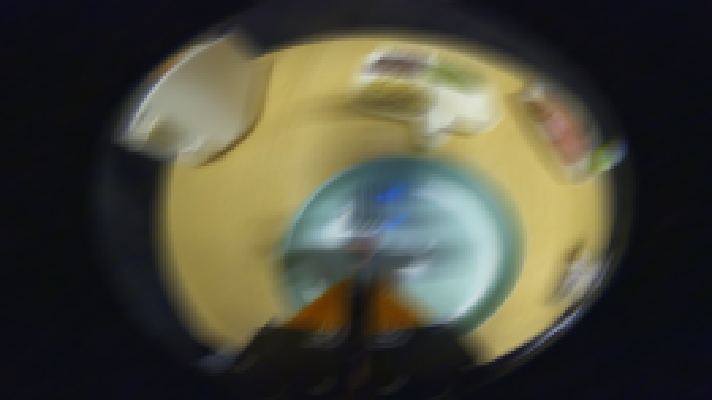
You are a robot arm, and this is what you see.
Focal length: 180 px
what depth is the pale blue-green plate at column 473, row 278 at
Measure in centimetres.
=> 13.8
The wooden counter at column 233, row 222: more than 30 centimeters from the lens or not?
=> No.
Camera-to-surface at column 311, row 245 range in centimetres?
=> 14.9
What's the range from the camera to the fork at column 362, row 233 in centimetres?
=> 14.7
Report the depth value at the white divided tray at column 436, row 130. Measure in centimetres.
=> 14.3
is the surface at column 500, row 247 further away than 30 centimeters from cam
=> No.
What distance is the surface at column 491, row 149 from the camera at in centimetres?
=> 15.4
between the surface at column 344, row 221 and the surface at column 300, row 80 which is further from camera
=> surface at column 300, row 80
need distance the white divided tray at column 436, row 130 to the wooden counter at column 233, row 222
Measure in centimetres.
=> 24.2
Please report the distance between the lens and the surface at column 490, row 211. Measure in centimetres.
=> 12.9
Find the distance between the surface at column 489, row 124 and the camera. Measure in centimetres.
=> 14.2
